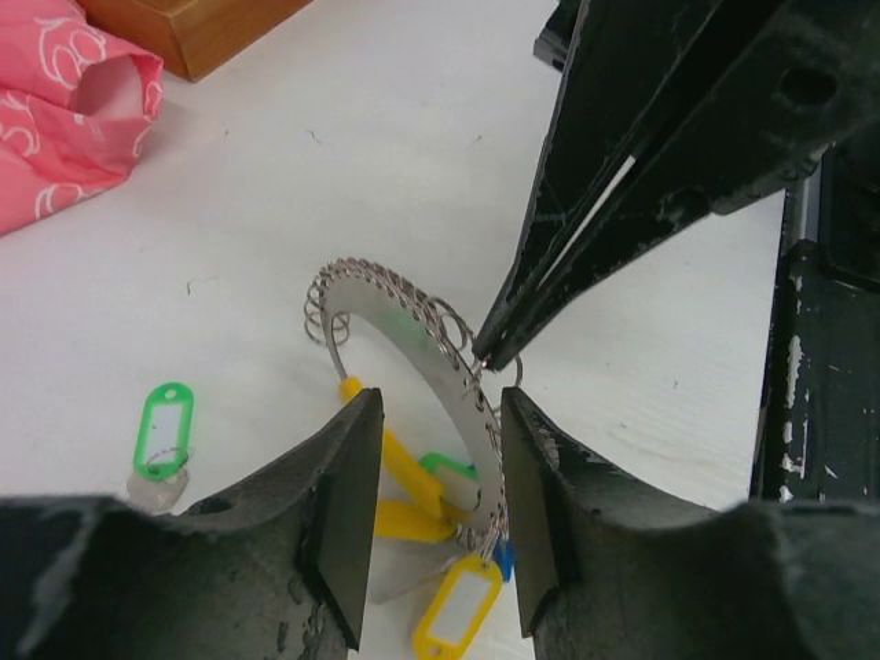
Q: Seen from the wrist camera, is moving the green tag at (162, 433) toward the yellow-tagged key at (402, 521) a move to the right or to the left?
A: right
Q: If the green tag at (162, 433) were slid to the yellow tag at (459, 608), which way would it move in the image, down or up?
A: down
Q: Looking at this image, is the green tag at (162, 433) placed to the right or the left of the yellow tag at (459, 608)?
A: left
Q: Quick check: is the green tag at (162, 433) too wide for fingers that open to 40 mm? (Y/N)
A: N
